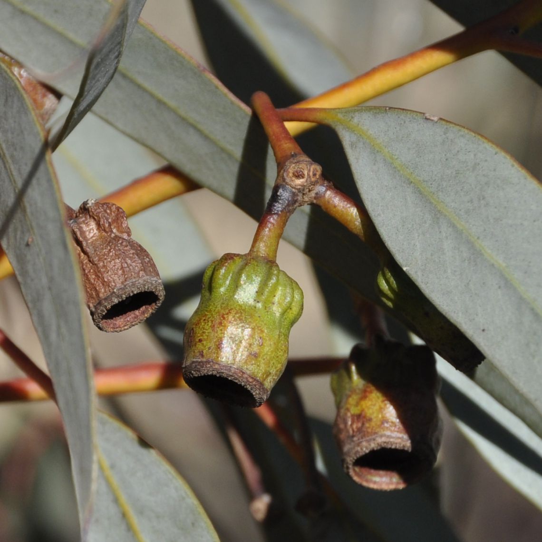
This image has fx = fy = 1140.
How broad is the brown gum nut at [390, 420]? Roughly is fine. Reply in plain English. The real-world width of the brown gum nut at [390, 420] is close to 10 mm.
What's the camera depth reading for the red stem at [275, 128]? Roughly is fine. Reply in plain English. Measured from the camera, the red stem at [275, 128] is 98 mm away.
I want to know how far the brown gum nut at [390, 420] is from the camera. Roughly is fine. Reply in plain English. From the look of it, the brown gum nut at [390, 420] is 106 mm from the camera.
